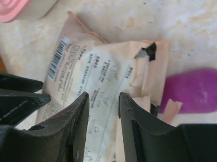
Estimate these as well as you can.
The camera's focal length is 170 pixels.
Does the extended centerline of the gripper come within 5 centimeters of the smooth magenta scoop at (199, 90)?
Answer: no
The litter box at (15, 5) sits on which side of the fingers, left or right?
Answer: left
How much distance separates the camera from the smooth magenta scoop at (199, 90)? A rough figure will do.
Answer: 20 centimeters
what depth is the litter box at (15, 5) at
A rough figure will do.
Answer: 29 centimeters
